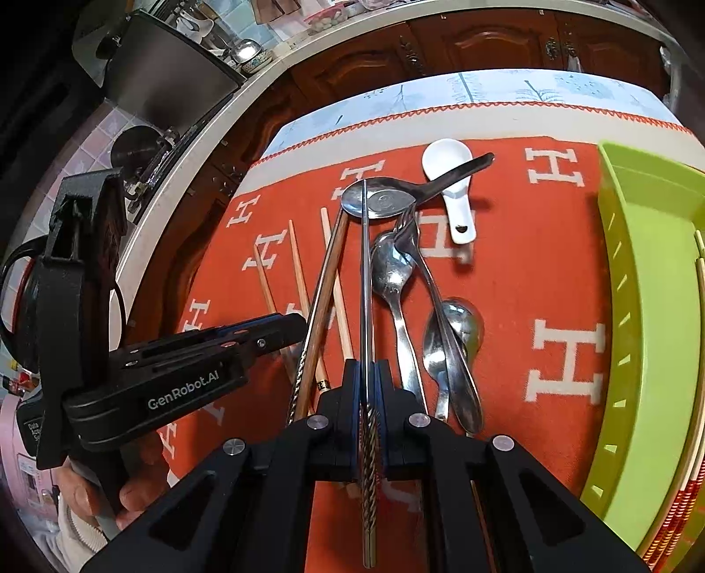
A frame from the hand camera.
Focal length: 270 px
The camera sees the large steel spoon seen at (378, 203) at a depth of 201 millimeters.
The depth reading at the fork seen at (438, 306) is 145 millimeters.
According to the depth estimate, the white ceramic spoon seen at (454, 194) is 167 millimeters from the camera.
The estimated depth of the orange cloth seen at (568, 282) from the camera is 126 millimeters.
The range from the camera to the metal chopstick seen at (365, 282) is 150 millimeters.
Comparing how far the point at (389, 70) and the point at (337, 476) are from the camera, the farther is the point at (389, 70).
